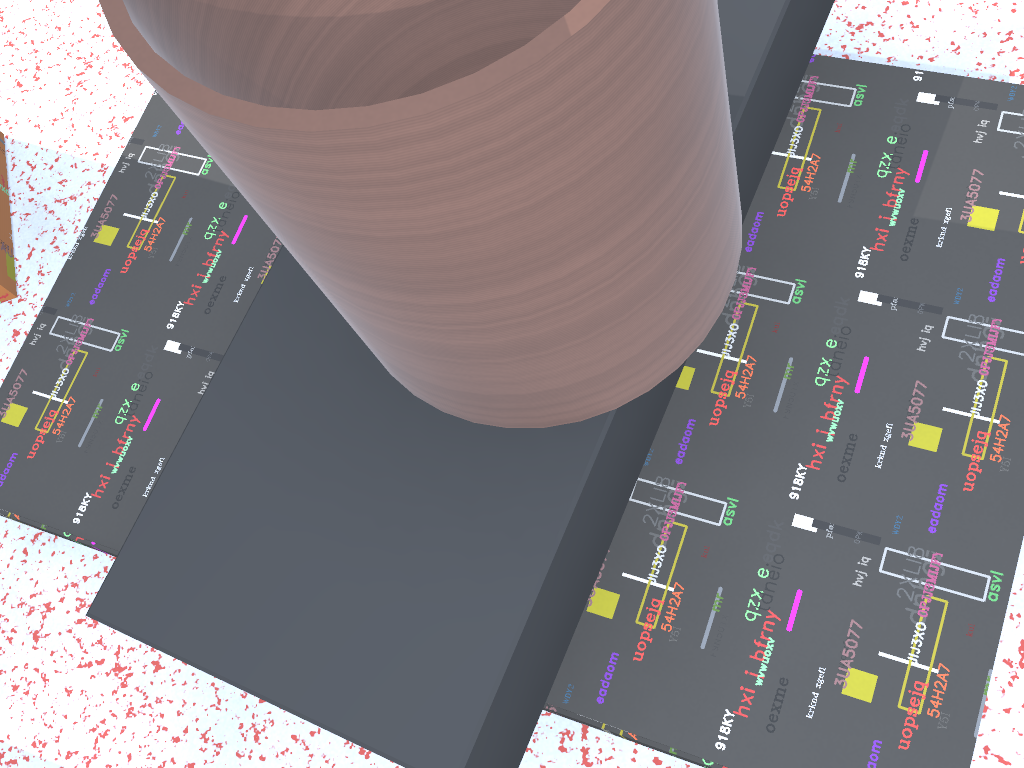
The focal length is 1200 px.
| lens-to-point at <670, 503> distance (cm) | 25.8 |
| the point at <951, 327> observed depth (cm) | 25.9 |
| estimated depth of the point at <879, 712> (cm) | 23.3 |
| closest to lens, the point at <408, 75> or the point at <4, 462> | point at <408, 75> |
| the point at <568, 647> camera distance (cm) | 25.1 |
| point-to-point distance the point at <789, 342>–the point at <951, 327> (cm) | 3.4 |
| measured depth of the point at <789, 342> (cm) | 26.6 |
